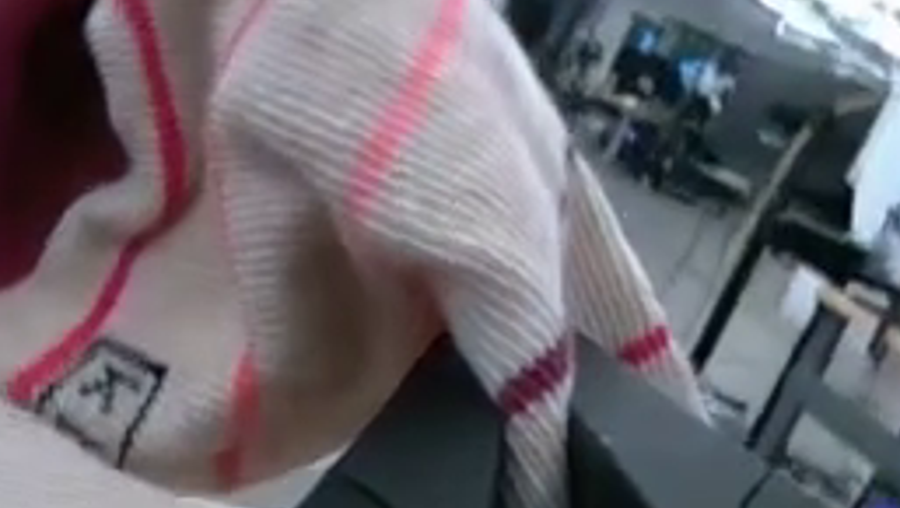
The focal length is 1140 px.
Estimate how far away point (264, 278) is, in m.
0.11
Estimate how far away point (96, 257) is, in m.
0.12
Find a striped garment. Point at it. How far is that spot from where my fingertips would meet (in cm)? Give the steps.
Where the fingertips would meet: pixel (507, 397), depth ≈ 10.9 cm
Striped garment: pixel (239, 183), depth ≈ 10.7 cm
Forward = object depth - fingertip depth = 10.7 - 10.9 = -0.2 cm
Right of the fingertips ≈ -2.5 cm
Down from the fingertips ≈ -2.0 cm
Total distance = √(forward² + right² + down²) = √((-0.2)² + (-2.5)² + (-2.0)²) = 3.2 cm
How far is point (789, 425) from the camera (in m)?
3.46
